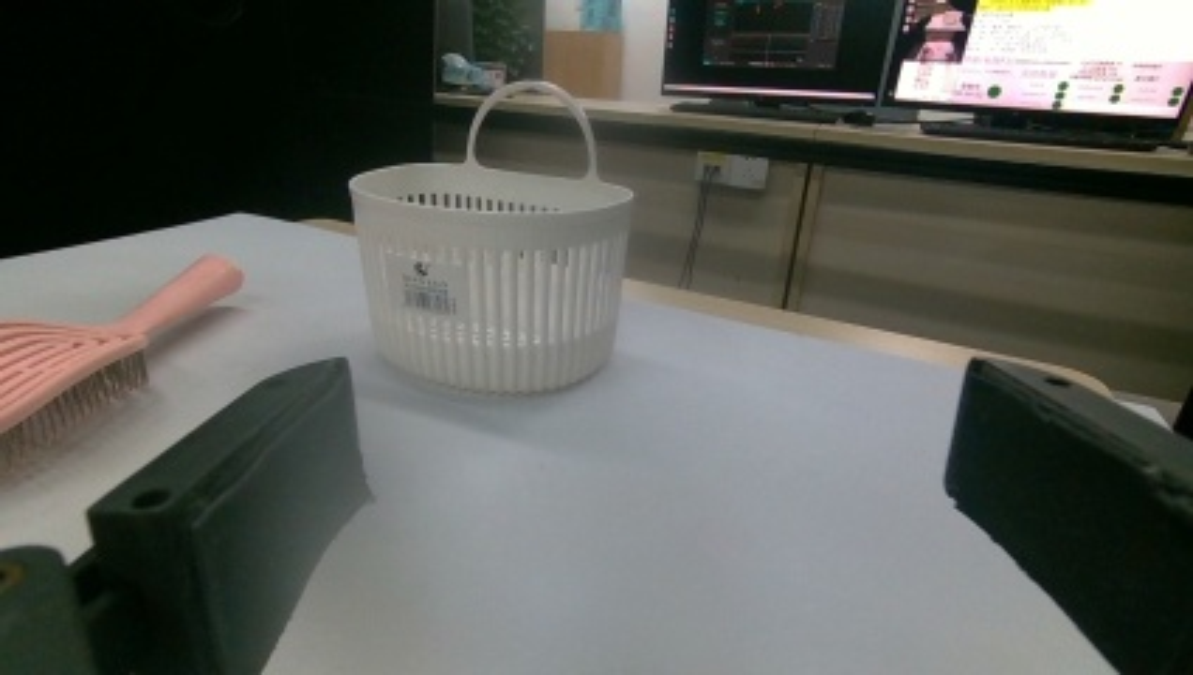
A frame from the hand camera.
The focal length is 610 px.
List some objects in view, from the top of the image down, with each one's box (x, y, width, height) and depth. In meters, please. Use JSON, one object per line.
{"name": "computer monitor", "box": [886, 0, 307, 138], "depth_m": 1.338}
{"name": "computer monitor", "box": [661, 0, 237, 107], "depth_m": 1.674}
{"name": "computer monitor", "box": [0, 0, 436, 259], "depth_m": 0.987}
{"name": "white plastic basket", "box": [349, 82, 284, 312], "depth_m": 0.296}
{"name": "white power outlet", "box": [695, 152, 73, 39], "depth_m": 1.437}
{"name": "pink hair brush", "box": [0, 256, 242, 214], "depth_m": 0.264}

